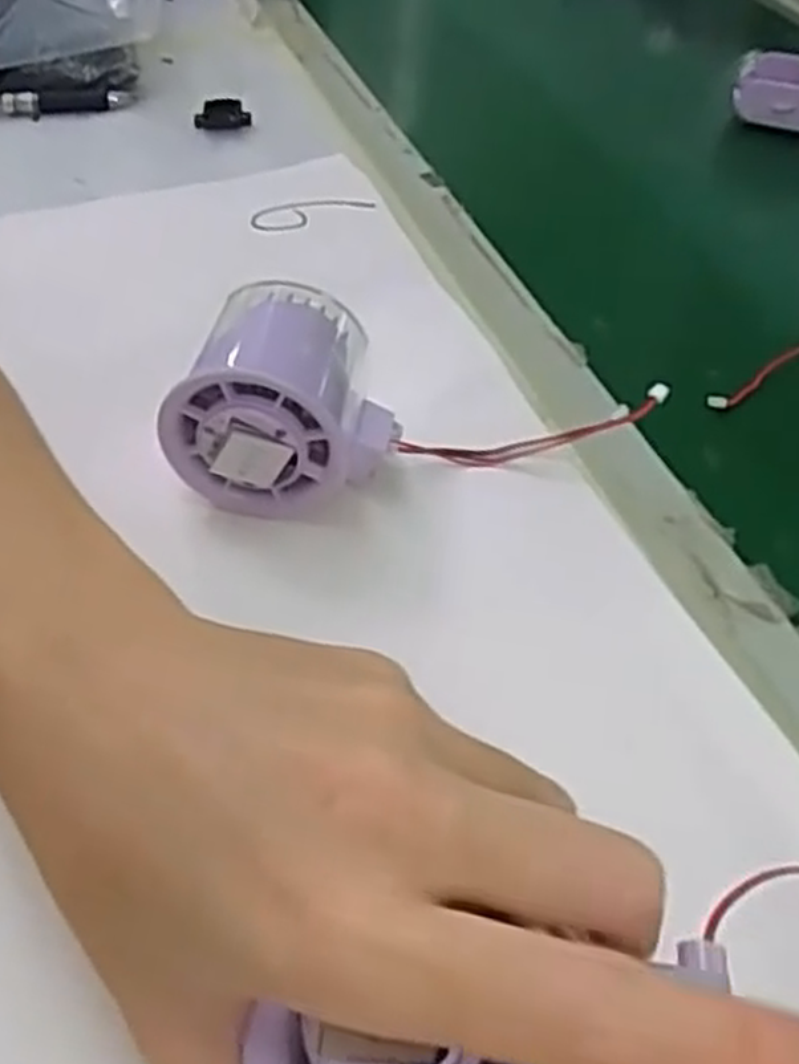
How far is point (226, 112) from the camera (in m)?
0.530
